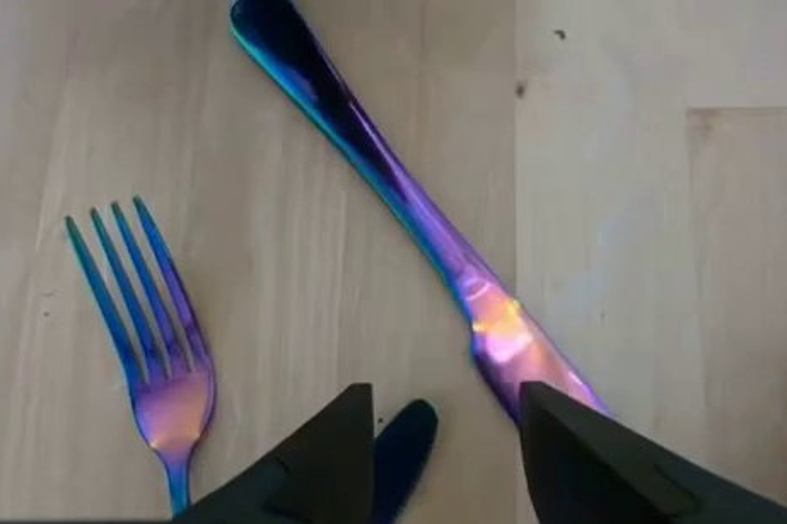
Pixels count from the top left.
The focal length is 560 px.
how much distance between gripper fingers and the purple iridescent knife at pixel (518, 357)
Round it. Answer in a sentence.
That's about 4 centimetres.
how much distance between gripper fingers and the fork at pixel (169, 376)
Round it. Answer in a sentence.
That's about 8 centimetres.
